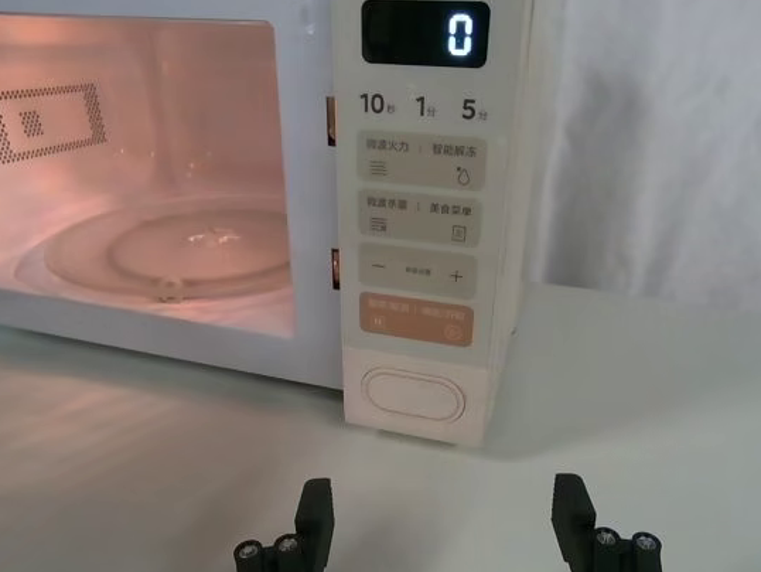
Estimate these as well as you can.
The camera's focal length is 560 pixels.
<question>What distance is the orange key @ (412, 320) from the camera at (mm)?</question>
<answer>283 mm</answer>
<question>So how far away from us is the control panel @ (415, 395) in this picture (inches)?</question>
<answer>11.9 in</answer>
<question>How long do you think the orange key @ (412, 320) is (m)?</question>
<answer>0.059 m</answer>
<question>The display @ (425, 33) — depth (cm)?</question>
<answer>22.4 cm</answer>
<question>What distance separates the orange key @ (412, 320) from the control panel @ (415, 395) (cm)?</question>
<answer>4.6 cm</answer>
